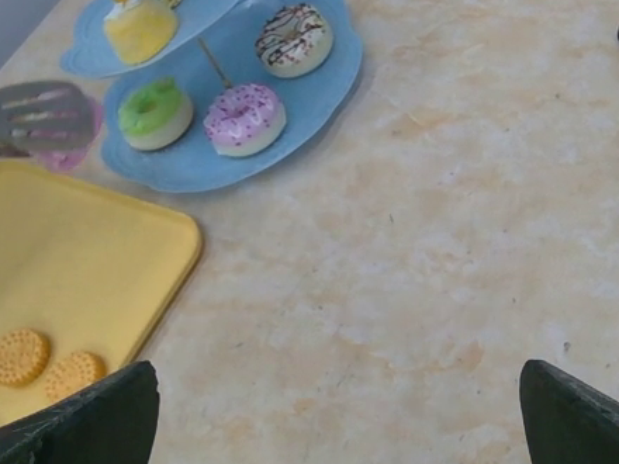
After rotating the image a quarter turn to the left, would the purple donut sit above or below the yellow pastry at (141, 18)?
above

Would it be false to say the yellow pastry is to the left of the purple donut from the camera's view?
no

